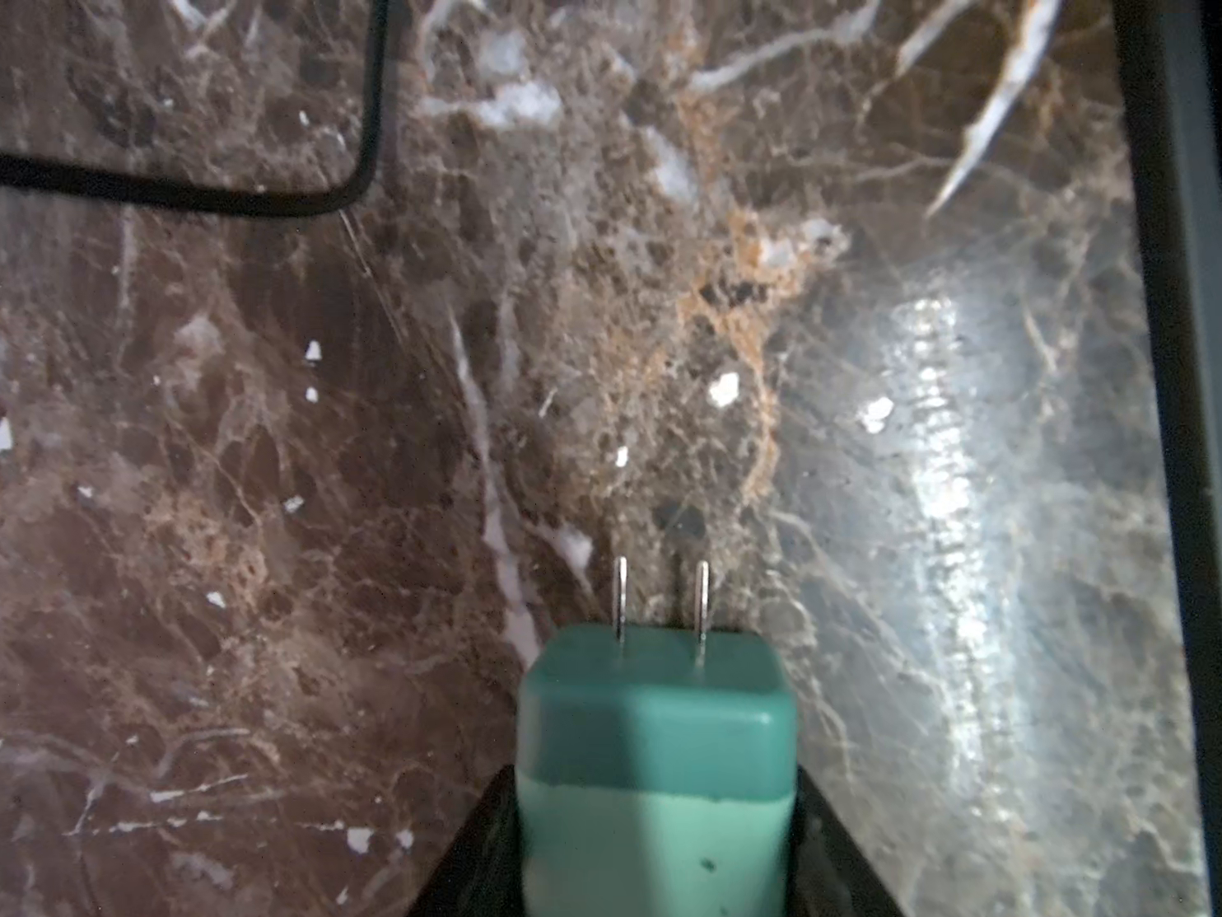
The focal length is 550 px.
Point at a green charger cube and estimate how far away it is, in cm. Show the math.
Position in the image: (657, 722)
Opposite edges: (518, 803), (791, 813)
Apparent size = √((791 − 518)² + (813 − 803)²) = 273 px
True size ≈ 3.8 cm
Distance from the camera = focal length × true size ÷ apparent size = 550 × 3.8 ÷ 273 = 7.7 cm
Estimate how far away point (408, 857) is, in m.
0.114
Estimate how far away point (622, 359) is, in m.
0.102
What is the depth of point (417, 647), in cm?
11.1
